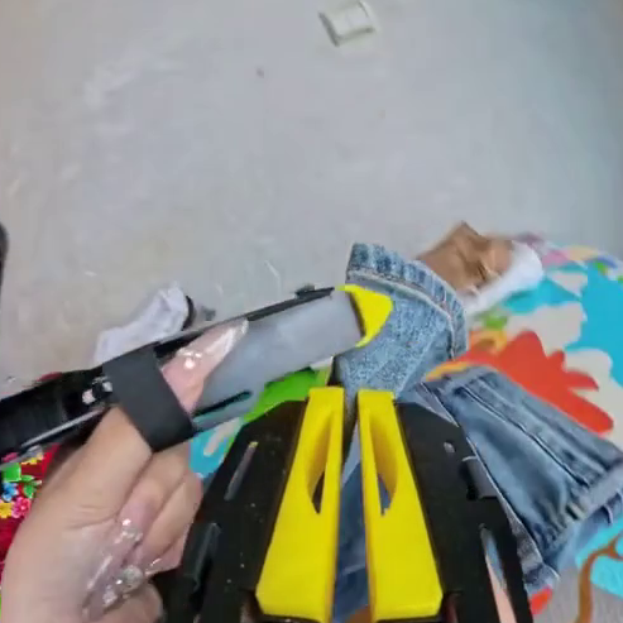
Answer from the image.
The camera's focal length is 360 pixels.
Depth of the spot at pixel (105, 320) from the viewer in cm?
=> 135.0
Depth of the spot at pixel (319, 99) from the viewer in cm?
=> 103.9
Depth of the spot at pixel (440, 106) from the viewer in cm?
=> 101.8
